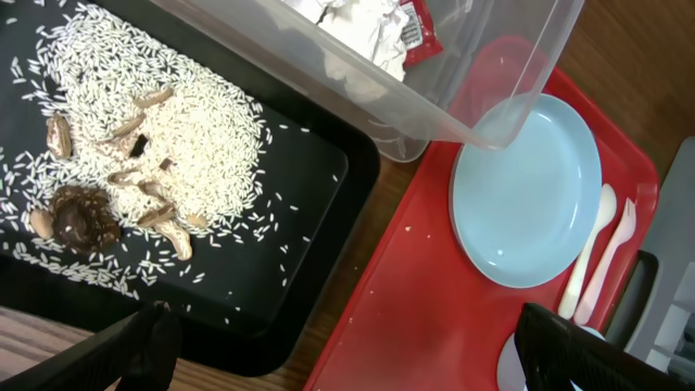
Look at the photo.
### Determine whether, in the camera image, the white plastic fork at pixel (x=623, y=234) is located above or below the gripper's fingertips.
Above

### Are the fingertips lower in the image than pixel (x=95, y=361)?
Nope

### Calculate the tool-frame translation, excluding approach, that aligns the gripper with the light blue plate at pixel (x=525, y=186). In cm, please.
Right: 17.7 cm, down: 7.3 cm

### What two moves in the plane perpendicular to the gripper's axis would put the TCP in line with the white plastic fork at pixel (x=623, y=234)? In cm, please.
Right: 31.6 cm, down: 14.3 cm

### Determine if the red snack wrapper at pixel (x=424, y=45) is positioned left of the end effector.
Nope

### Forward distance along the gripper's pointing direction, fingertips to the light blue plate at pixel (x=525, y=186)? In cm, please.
25.0 cm

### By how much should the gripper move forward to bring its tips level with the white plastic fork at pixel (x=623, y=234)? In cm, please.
27.2 cm

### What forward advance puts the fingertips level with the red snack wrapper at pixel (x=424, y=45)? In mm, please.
243 mm

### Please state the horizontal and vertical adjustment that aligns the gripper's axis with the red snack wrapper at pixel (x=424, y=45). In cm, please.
Right: 6.2 cm, up: 5.7 cm

